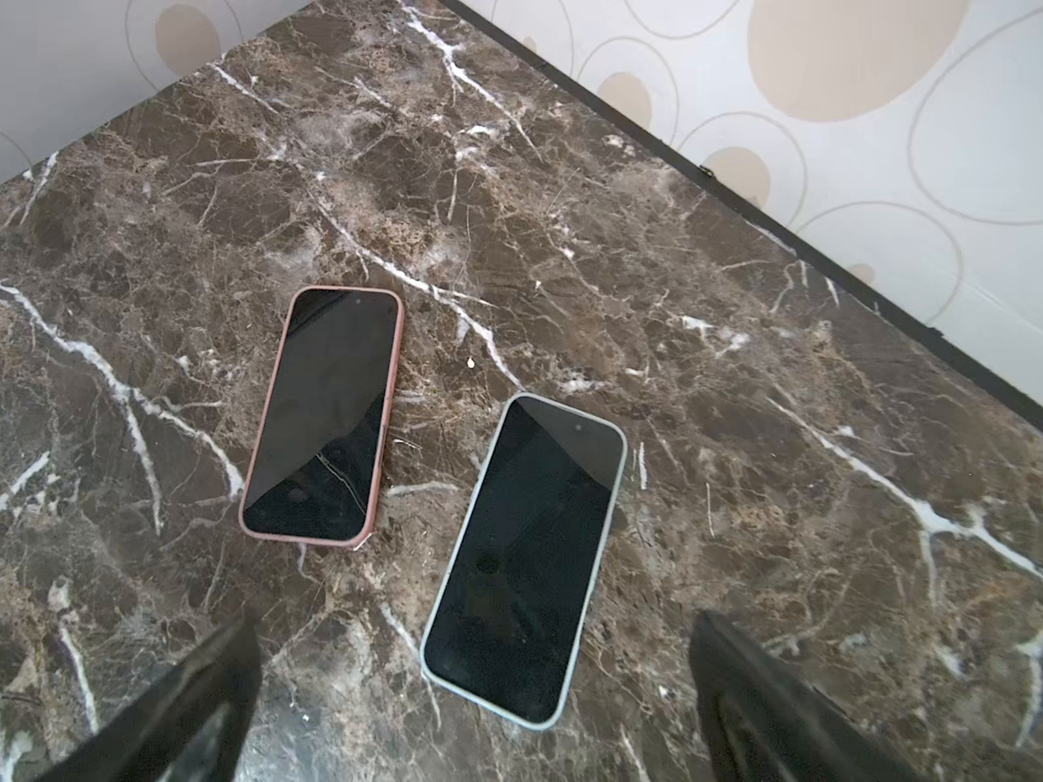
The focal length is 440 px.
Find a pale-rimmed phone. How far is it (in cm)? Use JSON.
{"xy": [526, 554], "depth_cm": 23.3}
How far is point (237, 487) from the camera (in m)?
0.26
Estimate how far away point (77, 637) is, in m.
0.23
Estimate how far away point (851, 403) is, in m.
0.27
